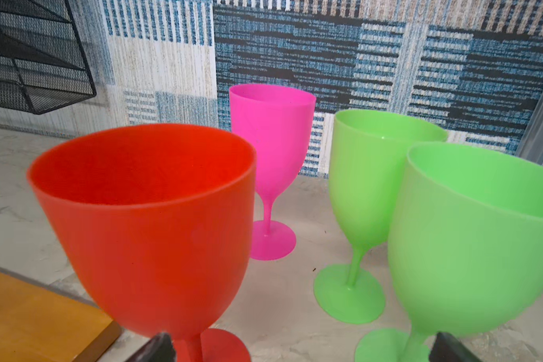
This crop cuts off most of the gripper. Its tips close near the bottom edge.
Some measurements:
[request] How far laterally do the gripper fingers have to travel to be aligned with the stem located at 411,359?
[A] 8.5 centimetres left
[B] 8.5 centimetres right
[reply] B
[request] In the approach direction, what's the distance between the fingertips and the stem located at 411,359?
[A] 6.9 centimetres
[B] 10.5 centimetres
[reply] A
